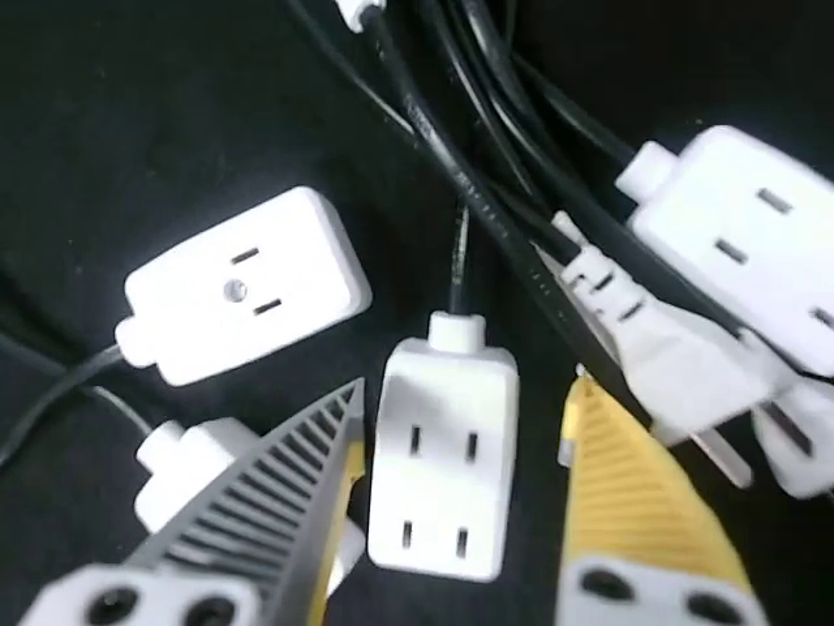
The estimated width of one of the sockets is 3.0 cm.
At full length, the sockets measure close to 5.5 cm.
